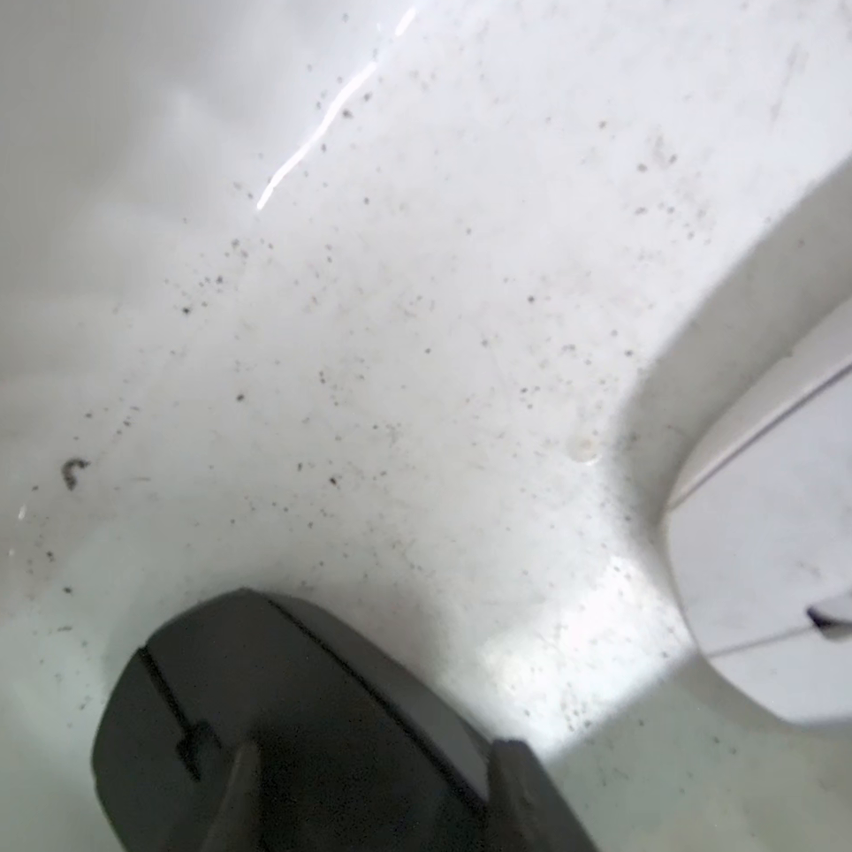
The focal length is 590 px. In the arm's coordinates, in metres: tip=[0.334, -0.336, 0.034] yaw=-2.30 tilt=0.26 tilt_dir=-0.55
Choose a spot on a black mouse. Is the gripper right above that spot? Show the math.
Black mouse: at (336, 726)
Going straight down, the gripper lands at: (380, 770)
Error right in the image ≈ -0.007 m
Error up in the image ≈ 0.007 m
Image right, in the arm's axes = (cos(yaw), sin(yaw)) = (cos(-2.30), sin(-2.30)) = (-0.666, -0.746)
Image up, in the arm's axes = (-sin(yaw), cos(yaw)) = (0.746, -0.666)
Move = error right × image right + error up × image up = -0.007 × (-0.666, -0.746) + 0.007 × (0.746, -0.666) = (0.010, 0.001) m
New position = tip + move = (0.334, -0.336) + (0.010, 0.001) = (0.344, -0.335) m
Distance to move = √(0.010² + 0.001²) = 0.010 m
Lined up (within 0.02 m)? 0.010 < 0.02, so yes
